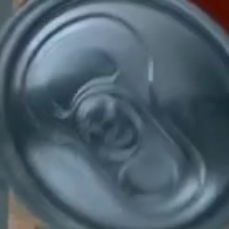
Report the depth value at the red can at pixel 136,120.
That's 9.1 centimeters.
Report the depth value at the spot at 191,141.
That's 8.9 centimeters.
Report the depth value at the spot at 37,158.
That's 10.2 centimeters.
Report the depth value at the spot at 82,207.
That's 10.2 centimeters.
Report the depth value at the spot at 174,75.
That's 8.6 centimeters.
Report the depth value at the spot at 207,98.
That's 8.6 centimeters.
